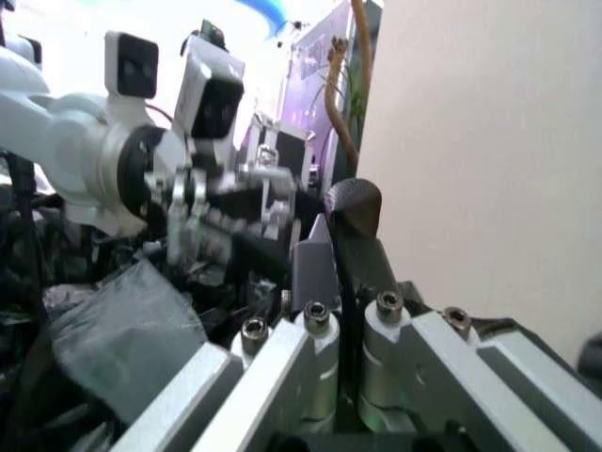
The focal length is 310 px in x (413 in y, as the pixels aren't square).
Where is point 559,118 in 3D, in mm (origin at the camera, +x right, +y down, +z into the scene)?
(313, -98, 359)

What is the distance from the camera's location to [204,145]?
244 mm

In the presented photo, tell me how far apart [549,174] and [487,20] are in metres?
0.22

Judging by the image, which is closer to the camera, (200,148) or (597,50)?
(200,148)

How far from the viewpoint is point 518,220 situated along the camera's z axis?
0.38 metres

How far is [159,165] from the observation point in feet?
0.78

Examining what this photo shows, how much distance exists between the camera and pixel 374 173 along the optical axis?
0.64 m

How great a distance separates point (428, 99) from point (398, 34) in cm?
16.6

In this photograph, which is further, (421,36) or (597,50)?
(421,36)

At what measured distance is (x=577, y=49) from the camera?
354 millimetres

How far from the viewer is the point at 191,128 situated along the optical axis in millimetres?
233

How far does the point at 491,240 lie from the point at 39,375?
746mm

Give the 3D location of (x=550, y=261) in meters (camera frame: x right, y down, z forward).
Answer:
(0.291, 0.028, 0.345)

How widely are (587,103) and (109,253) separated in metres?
1.03

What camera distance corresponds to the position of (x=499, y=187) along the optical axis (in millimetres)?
410

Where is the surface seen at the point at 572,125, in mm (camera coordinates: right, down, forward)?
(318, -88, 347)

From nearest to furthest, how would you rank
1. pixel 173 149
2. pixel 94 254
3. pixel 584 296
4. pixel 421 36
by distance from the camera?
1. pixel 173 149
2. pixel 584 296
3. pixel 421 36
4. pixel 94 254

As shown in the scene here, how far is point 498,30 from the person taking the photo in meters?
0.44

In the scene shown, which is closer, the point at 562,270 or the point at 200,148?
the point at 200,148

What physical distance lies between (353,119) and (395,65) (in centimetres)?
64.2

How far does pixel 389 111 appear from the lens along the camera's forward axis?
629mm

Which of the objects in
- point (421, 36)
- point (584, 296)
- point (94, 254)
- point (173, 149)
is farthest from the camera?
point (94, 254)

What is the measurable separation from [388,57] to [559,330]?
497 mm
